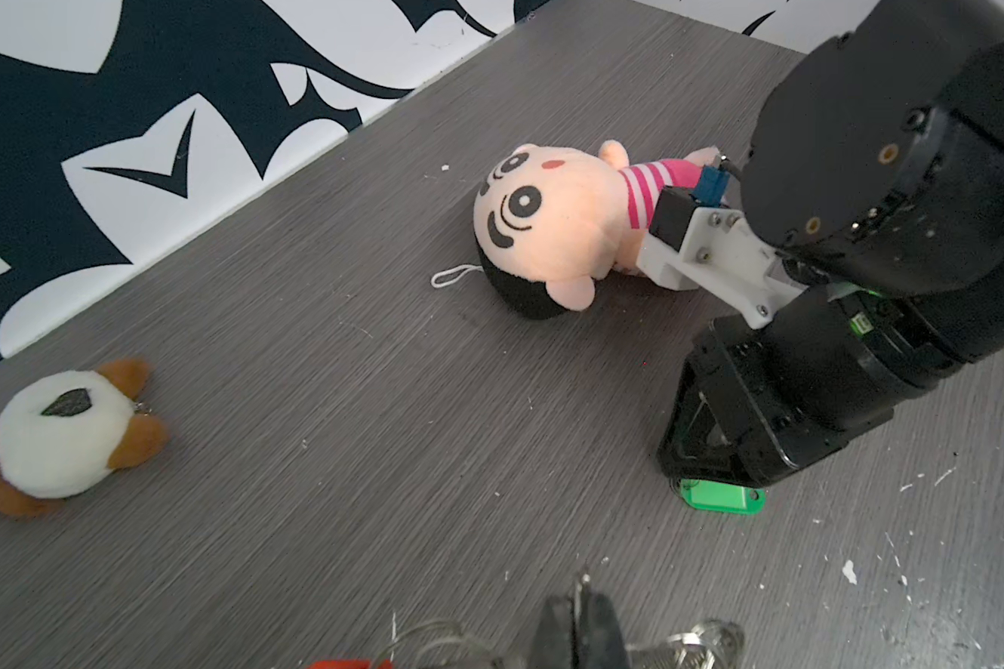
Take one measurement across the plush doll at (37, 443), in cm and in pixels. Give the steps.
Actual span ≈ 6.4 cm
Edge pixels: (13, 396), (65, 497)
Apparent span = √((65 - 13)² + (497 - 396)²) = 114 px
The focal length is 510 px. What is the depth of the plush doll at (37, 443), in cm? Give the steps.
Depth = focal length · actual span / apparent span = 510 · 6.4 / 114 = 28.6 cm
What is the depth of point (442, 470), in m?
0.30
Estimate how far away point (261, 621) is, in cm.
25.9
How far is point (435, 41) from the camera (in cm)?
58.5
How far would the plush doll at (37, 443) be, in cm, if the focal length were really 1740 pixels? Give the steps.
Depth = focal length · actual span / apparent span = 1740 · 6.4 / 114 = 97.7 cm
